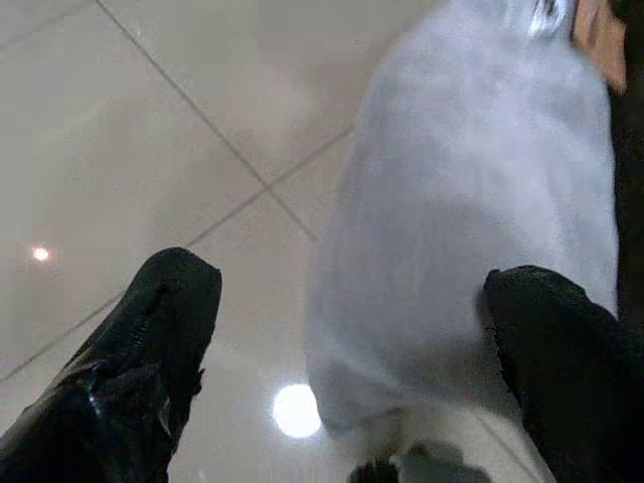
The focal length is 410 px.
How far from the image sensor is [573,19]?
186 mm

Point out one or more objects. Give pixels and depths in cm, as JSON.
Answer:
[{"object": "pillow", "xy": [472, 200], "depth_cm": 12.2}]

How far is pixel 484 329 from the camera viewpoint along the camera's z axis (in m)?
0.105

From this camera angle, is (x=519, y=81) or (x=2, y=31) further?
(x=2, y=31)

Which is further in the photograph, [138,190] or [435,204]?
[138,190]

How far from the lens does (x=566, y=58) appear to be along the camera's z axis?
0.583 ft

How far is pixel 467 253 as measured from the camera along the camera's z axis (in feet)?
0.376

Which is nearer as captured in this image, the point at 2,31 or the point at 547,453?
the point at 547,453

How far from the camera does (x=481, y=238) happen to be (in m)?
0.115

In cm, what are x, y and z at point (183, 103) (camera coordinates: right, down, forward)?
(-22.4, -21.8, 65.0)

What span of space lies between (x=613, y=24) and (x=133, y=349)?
0.245 meters

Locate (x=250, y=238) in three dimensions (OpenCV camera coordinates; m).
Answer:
(-0.101, 0.000, 0.559)

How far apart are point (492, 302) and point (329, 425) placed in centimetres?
42.5

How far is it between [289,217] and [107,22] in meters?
0.532

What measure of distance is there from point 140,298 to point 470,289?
0.269ft

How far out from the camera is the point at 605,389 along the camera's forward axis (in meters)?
0.064

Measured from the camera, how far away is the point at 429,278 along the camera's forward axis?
122 mm

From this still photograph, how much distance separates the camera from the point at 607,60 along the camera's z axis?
186 mm
